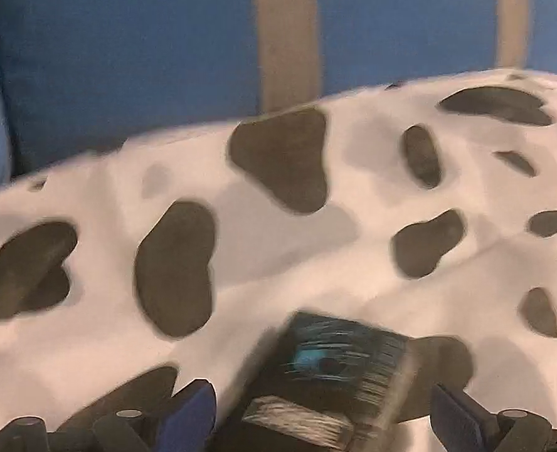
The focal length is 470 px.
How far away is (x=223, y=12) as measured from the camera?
277 mm

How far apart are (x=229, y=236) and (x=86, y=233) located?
0.252 feet

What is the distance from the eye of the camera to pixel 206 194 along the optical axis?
263 millimetres

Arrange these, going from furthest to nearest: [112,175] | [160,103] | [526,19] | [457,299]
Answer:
1. [526,19]
2. [160,103]
3. [112,175]
4. [457,299]

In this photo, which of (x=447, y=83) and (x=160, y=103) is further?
(x=447, y=83)

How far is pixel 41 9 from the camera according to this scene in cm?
24.3

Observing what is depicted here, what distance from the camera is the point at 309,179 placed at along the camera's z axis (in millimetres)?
278

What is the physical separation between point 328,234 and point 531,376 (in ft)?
0.413

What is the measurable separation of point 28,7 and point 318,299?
9.82 inches

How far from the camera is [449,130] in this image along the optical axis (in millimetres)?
307

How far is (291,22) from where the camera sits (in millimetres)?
294

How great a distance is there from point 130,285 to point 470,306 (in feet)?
0.515

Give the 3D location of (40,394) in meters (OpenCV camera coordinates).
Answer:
(-0.092, 0.060, 0.152)

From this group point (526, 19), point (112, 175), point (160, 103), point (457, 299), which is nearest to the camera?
point (457, 299)

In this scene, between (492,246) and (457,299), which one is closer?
(457,299)

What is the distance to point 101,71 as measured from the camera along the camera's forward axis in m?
0.270

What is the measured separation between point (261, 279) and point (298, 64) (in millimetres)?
165

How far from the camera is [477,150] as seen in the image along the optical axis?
0.294 m

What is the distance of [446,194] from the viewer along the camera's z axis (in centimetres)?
27.1

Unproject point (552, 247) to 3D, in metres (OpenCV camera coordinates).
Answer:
(0.147, 0.008, 0.221)

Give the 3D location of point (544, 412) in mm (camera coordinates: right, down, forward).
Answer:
(104, 72, 152)

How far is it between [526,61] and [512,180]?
0.631 ft

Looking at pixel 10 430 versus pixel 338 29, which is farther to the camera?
pixel 338 29
